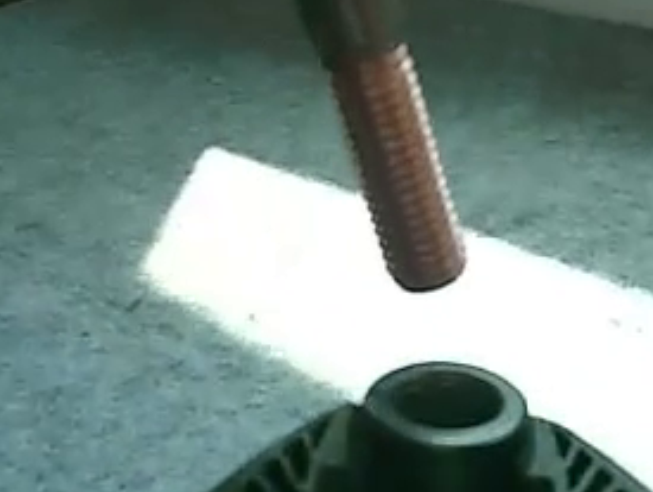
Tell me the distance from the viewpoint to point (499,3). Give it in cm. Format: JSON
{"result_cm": 58.7}

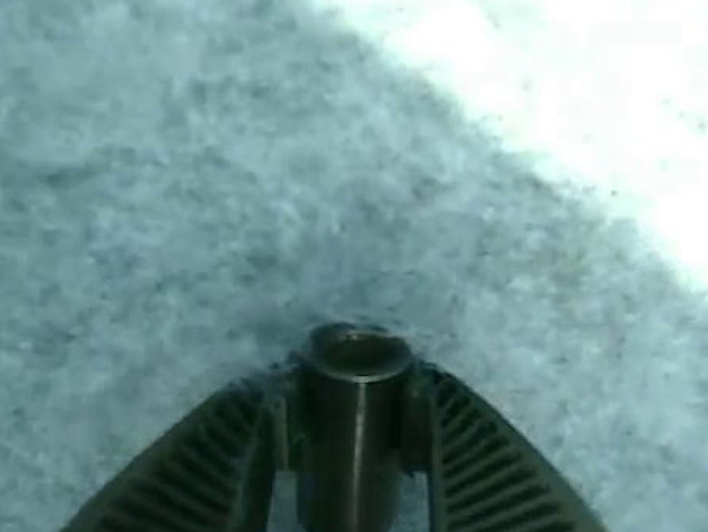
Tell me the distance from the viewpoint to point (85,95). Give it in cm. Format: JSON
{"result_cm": 10.6}

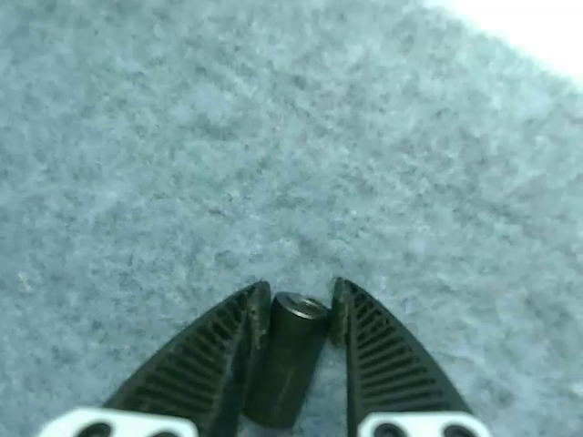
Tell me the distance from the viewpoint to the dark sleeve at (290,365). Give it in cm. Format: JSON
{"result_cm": 11.3}

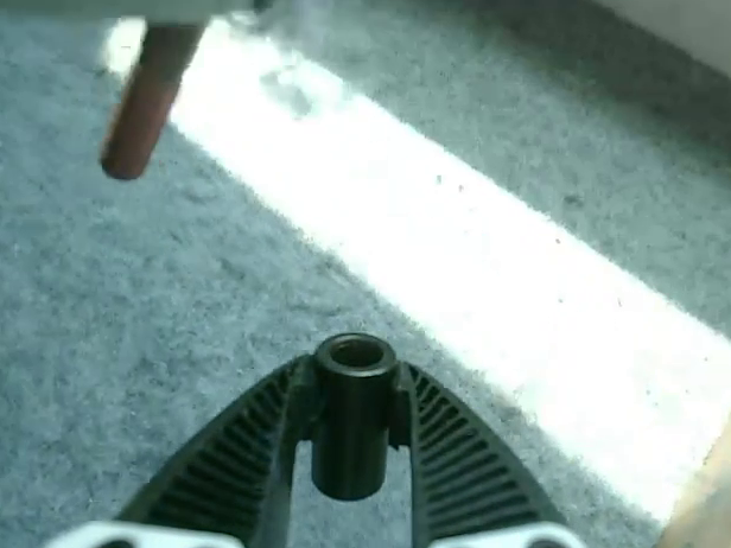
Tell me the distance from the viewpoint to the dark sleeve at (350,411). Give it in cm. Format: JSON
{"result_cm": 10.7}

